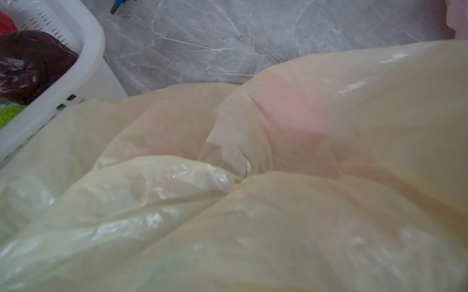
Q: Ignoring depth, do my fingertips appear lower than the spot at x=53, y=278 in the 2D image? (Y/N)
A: N
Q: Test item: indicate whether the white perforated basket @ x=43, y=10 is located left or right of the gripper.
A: left
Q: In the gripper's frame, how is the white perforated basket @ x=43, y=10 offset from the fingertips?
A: left: 31.3 centimetres, up: 15.3 centimetres and forward: 26.7 centimetres
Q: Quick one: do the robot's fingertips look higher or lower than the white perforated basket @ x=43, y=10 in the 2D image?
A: lower
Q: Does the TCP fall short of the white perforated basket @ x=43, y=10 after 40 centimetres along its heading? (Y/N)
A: N
